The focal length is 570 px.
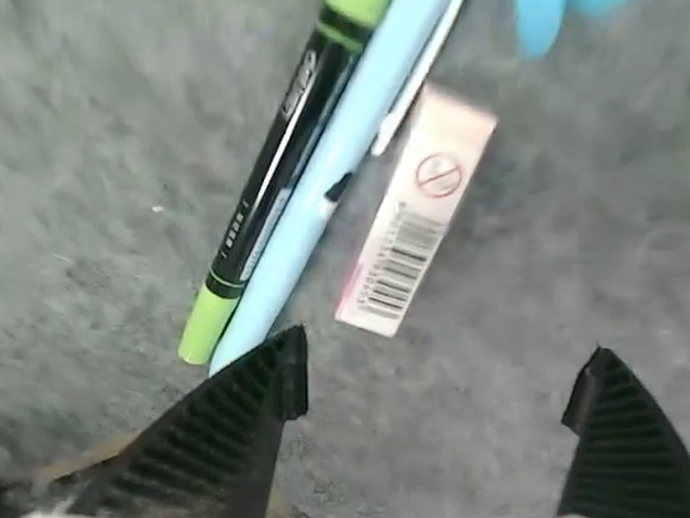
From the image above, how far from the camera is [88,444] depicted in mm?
189

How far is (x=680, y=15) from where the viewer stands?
4.73 inches

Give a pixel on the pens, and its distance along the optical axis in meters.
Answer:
(320, 155), 0.129 meters

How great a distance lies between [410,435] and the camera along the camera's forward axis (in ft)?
0.577

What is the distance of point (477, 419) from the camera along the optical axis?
17.1cm

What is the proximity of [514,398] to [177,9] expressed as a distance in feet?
0.440

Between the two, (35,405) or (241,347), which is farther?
(35,405)

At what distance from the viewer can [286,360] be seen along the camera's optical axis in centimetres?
11.9

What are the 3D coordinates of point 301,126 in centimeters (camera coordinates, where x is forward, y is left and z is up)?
(12.5, 0.9, 2.9)

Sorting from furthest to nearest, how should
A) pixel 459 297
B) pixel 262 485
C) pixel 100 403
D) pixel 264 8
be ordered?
pixel 100 403 → pixel 459 297 → pixel 264 8 → pixel 262 485

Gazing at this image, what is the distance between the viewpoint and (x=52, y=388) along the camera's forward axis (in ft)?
0.584

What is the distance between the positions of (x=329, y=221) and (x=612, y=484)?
86 millimetres

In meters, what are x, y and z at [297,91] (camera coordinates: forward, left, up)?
(0.122, 0.010, 0.036)

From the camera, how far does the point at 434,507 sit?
189 millimetres

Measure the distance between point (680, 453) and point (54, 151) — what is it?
0.145m

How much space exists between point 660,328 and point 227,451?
0.394 ft

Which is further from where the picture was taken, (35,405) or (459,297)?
(35,405)

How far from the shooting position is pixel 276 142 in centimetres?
12.7

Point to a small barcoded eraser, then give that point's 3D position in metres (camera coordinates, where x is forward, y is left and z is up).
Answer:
(417, 223), at (0.128, -0.016, 0.008)
